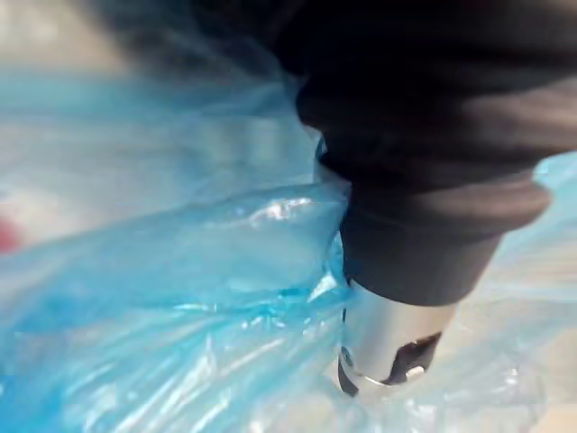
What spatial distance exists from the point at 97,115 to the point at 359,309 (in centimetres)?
15.0

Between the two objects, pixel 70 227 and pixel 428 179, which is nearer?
pixel 428 179

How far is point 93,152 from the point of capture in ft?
0.434

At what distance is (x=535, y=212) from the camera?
68 millimetres

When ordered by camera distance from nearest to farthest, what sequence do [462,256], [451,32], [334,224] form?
1. [451,32]
2. [462,256]
3. [334,224]

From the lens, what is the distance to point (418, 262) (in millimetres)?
77

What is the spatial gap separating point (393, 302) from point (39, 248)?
0.502 feet

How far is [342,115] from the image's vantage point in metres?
0.067

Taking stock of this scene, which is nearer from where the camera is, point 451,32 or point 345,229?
point 451,32

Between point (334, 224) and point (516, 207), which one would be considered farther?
point (334, 224)

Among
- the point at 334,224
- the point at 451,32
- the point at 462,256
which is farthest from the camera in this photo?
the point at 334,224

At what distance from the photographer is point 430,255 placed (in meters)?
0.075

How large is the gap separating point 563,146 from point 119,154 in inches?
6.66

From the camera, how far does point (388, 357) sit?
102 millimetres

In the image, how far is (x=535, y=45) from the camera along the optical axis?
4.4 centimetres

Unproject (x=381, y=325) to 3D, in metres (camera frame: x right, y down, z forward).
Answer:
(0.029, 0.034, 0.094)

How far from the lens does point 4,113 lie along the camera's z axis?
0.123 metres

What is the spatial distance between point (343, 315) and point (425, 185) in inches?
2.63

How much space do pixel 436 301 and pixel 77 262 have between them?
159 mm

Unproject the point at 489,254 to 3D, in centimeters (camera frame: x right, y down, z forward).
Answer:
(5.5, 0.8, 7.8)

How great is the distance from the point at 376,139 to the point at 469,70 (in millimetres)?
21

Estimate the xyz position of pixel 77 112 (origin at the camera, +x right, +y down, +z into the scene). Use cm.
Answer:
(-10.5, -5.4, 13.1)

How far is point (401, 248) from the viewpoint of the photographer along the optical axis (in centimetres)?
7.7
